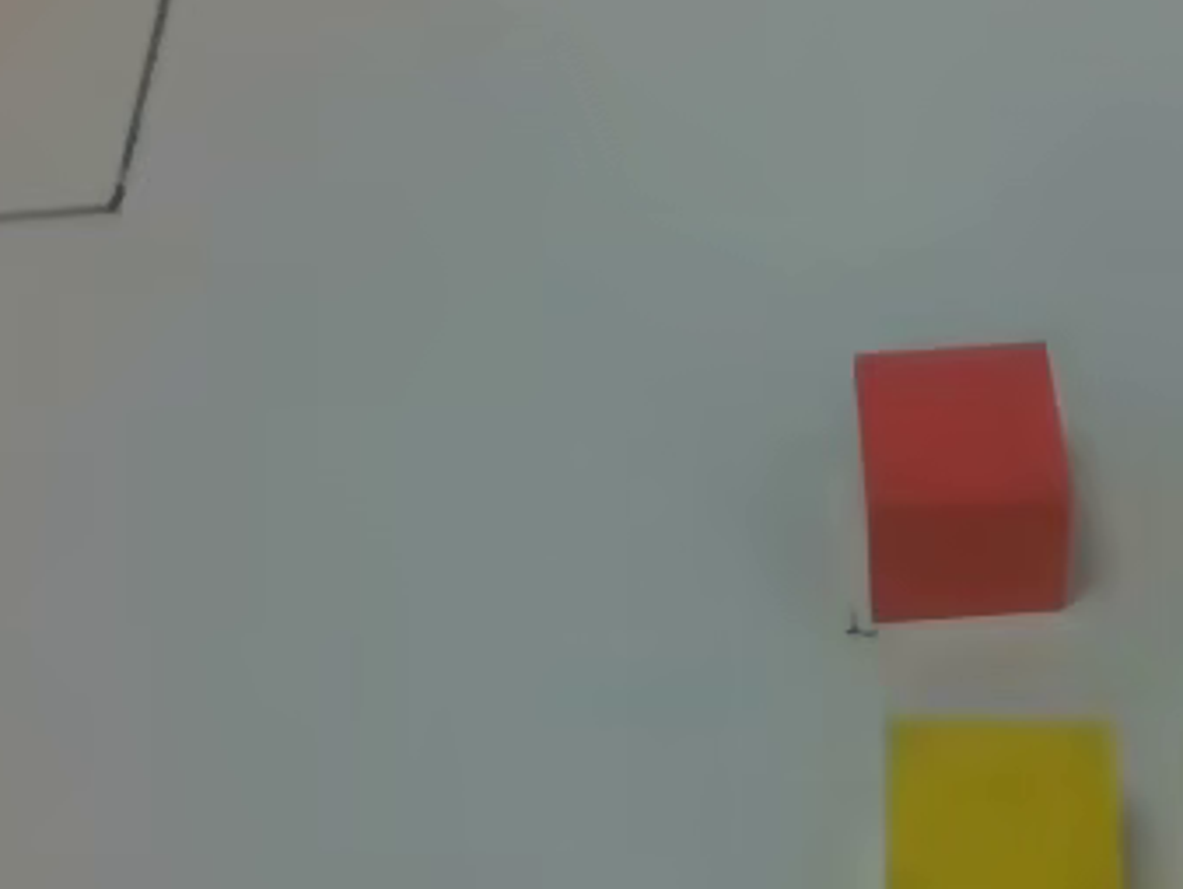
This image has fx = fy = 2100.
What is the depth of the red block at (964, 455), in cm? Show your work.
Real span ≈ 5.5 cm
Edge pixels: (957, 347), (976, 613)
Apparent span = sqrt((976 - 957)^2 + (613 - 347)^2) = 267 px
Depth = focal length * real span / apparent span = 2100 * 5.5 / 267 = 43.3 cm
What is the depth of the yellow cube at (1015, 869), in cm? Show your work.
Real span ≈ 3.9 cm
Edge pixels: (890, 869), (1121, 869)
Apparent span = 1121 - 890 = 231 px
Depth = focal length * real span / apparent span = 2100 * 3.9 / 231 = 35.5 cm
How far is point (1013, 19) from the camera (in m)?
0.560
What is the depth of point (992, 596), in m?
0.434
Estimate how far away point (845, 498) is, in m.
0.459
